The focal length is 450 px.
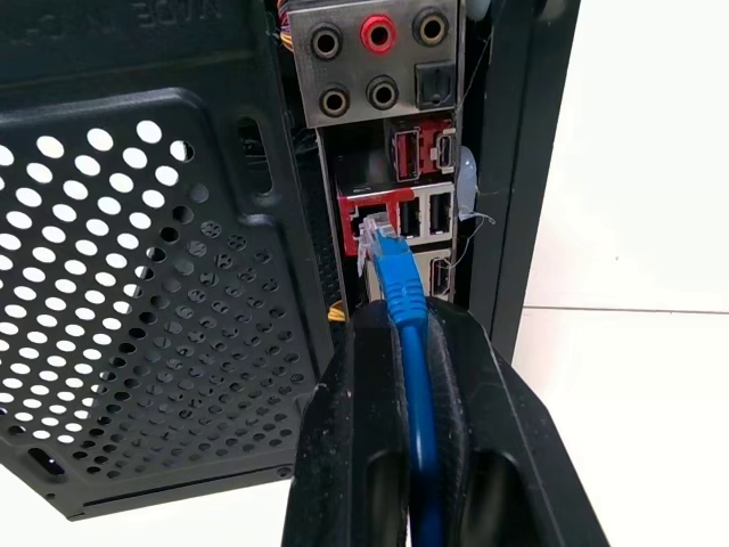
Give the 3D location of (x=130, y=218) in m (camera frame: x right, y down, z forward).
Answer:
(-0.057, -0.014, 0.112)

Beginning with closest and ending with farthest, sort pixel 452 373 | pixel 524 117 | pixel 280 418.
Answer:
pixel 452 373
pixel 524 117
pixel 280 418

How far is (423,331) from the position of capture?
0.266 feet

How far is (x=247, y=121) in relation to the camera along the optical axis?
0.345 feet

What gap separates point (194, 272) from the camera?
4.90 inches

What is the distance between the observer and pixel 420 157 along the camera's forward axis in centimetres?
11.7

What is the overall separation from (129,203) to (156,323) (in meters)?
0.039

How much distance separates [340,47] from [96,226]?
7.4cm

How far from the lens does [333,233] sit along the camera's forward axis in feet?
0.409

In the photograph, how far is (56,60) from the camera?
8.9cm

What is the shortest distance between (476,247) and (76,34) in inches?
4.28

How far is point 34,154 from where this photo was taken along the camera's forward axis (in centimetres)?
9.9

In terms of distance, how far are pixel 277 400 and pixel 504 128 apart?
0.396 feet

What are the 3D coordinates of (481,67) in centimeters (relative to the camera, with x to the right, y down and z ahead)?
(2.8, -4.7, 10.3)

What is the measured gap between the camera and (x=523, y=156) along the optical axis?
11.7 cm

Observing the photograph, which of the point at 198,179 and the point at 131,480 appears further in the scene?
the point at 131,480

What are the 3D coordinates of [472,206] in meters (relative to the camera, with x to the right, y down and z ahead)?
(0.032, -0.019, 0.126)

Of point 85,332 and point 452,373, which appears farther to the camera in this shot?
point 85,332

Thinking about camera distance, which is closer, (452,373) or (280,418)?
(452,373)

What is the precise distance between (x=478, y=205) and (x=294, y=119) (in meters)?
0.055

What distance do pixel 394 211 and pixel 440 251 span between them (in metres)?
0.021

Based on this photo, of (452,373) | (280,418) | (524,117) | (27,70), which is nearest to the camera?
(452,373)

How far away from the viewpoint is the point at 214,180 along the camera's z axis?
109 mm
